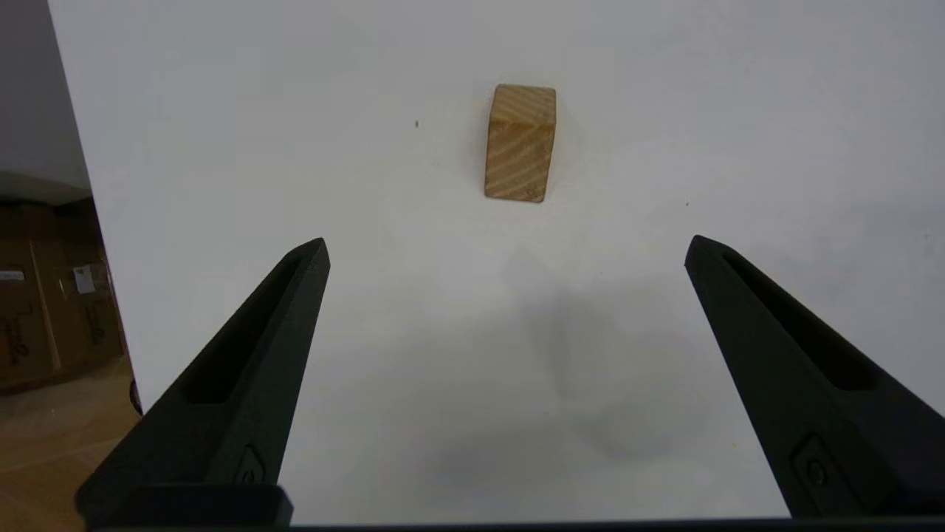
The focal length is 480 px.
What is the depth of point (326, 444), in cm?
20.0
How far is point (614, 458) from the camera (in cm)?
19.2
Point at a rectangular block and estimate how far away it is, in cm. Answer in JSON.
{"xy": [523, 104], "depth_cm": 18.4}
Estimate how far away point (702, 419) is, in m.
0.190
